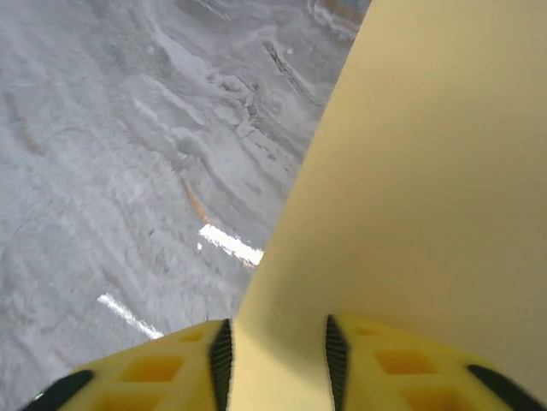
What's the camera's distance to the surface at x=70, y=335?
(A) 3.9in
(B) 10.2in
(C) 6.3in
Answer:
C
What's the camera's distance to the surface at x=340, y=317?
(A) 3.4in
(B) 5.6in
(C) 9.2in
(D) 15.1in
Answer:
A
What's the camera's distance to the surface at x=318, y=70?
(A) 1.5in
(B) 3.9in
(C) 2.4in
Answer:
B
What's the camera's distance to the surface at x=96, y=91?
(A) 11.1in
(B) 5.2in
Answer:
B
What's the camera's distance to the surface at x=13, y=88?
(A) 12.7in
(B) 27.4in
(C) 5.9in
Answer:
C
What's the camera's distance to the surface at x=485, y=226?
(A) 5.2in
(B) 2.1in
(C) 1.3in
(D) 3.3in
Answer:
D
